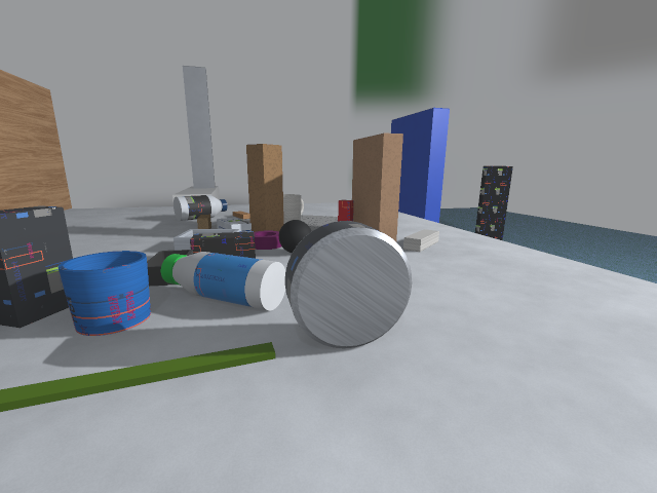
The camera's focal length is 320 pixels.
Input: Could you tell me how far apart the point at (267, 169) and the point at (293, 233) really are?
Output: Around 15 cm.
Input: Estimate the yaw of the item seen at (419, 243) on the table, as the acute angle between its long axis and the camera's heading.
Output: Around 36 deg.
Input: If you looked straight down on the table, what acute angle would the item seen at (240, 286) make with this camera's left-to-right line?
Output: Around 23 deg.
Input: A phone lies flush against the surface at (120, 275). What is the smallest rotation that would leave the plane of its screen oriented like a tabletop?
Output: Around 88 deg.
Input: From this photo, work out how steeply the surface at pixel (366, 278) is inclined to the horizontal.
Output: Around 90 deg.
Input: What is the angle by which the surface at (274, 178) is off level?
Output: Around 90 deg.
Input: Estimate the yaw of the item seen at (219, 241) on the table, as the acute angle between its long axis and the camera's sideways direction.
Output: Around 15 deg.
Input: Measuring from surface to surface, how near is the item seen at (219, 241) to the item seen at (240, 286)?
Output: Around 7 cm.
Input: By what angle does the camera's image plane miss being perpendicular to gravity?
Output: Around 76 deg.
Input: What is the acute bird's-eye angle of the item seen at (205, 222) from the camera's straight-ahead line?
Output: Around 15 deg.
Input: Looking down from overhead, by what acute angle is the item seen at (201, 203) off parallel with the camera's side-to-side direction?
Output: Around 43 deg.
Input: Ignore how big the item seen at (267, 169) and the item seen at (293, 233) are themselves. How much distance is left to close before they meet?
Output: Around 8 cm.
